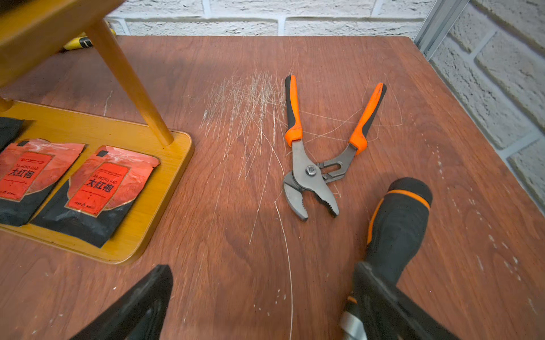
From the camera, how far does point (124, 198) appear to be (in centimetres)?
17.6

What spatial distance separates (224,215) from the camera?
0.592ft

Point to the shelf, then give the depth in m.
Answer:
(165, 189), 0.186 m

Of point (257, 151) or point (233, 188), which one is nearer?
point (233, 188)

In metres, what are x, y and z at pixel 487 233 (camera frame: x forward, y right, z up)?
(0.173, 0.203, -0.057)

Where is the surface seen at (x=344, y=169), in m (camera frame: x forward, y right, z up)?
(0.196, 0.084, -0.003)

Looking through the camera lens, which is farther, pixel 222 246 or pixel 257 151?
pixel 257 151

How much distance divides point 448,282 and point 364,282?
0.13 meters

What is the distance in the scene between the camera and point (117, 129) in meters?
0.23

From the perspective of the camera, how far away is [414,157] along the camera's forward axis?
21.7 cm

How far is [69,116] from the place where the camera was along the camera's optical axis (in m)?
0.24

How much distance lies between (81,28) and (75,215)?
0.15 metres

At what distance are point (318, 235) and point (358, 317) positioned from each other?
5.8 cm

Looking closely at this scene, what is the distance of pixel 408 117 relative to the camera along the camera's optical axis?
25.0 centimetres

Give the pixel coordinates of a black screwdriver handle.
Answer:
(398, 224)

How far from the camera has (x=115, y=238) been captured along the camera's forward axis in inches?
6.34

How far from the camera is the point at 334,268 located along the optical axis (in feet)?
0.51

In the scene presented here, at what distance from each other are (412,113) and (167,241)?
32.3 cm

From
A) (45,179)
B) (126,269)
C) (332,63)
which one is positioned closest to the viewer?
(126,269)
